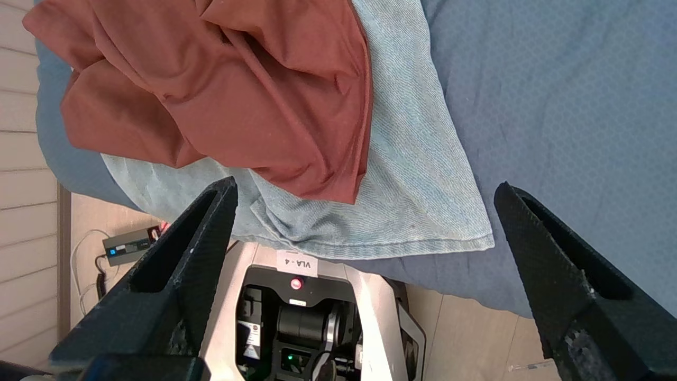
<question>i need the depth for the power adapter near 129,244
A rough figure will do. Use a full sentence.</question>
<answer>The power adapter near 129,244 lies at roughly 130 cm from the camera.</answer>
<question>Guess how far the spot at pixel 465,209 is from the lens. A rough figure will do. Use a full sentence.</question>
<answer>The camera sees the spot at pixel 465,209 at a depth of 34 cm.</answer>
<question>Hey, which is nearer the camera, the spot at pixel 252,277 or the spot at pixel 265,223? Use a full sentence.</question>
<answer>Comparing the spot at pixel 252,277 and the spot at pixel 265,223, the smaller distance from the camera belongs to the spot at pixel 265,223.</answer>
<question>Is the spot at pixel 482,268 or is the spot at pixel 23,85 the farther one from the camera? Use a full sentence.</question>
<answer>Of the spot at pixel 482,268 and the spot at pixel 23,85, the one with the larger depth is the spot at pixel 23,85.</answer>
